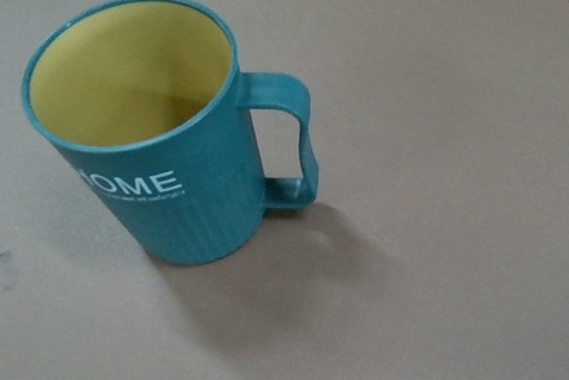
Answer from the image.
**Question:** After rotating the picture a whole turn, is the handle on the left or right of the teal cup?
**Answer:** Right

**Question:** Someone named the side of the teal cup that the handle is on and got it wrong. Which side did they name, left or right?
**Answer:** Left

